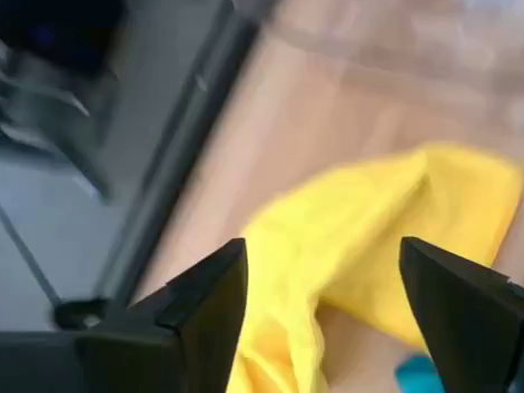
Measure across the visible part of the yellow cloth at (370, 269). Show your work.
Actual size: about 13.8 cm
Edge pixels: (327, 172), (400, 338)
Size in pixels = sqrt((400 - 327)^2 + (338 - 172)^2) = 181 px
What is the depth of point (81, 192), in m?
1.944
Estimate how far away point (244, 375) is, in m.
0.276
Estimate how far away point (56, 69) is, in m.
2.067
